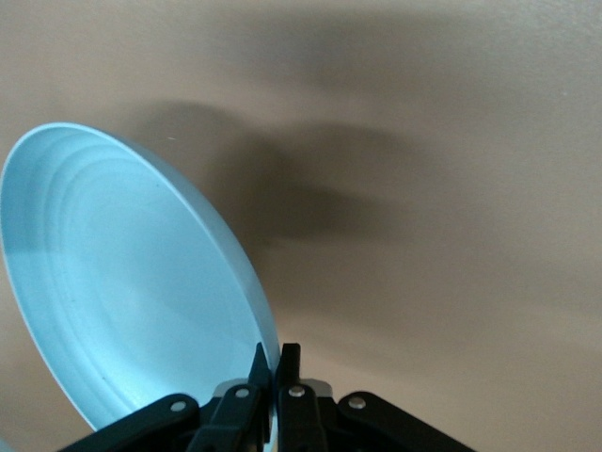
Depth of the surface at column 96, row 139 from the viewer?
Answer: Depth: 150 millimeters.
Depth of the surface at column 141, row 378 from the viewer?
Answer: Depth: 209 millimeters.
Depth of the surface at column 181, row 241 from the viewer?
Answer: Depth: 164 millimeters.
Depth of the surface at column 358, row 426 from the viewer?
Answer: Depth: 101 millimeters.
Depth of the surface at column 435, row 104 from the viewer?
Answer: Depth: 195 millimeters.
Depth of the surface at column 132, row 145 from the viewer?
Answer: Depth: 136 millimeters.
